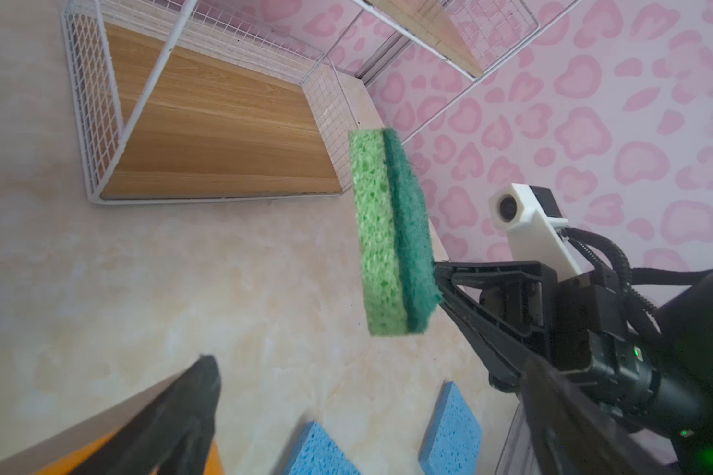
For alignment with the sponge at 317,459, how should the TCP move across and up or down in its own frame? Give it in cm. 4.1 centimeters to the left, 22.8 centimeters down.
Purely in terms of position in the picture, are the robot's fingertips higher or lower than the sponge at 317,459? Higher.
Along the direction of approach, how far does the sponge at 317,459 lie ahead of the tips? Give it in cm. 8.9 centimeters.
